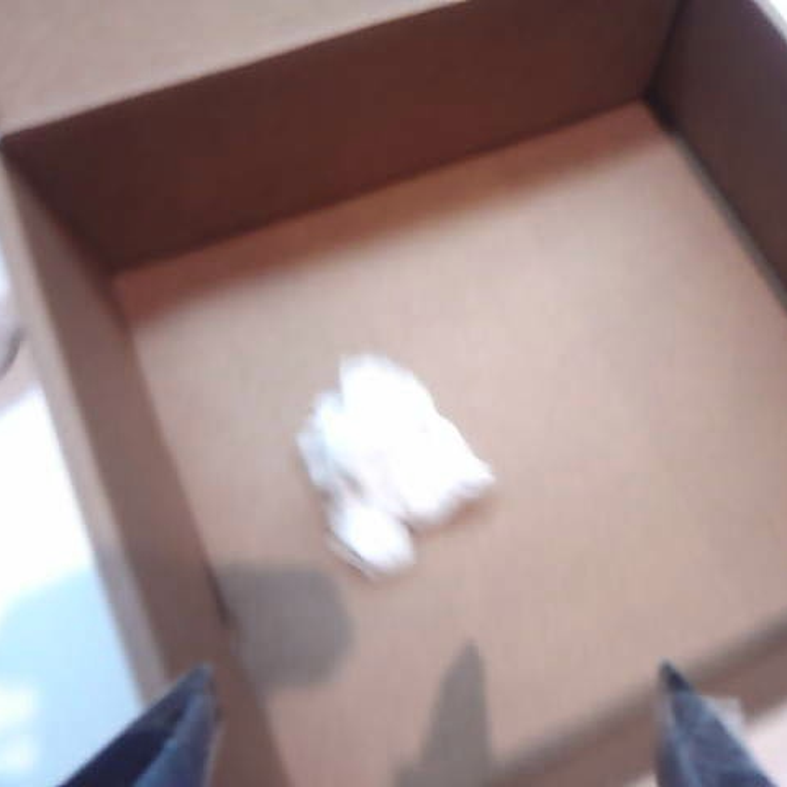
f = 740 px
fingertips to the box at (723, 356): 16.7 centimeters
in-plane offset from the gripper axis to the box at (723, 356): right 7.6 centimeters, down 2.3 centimeters
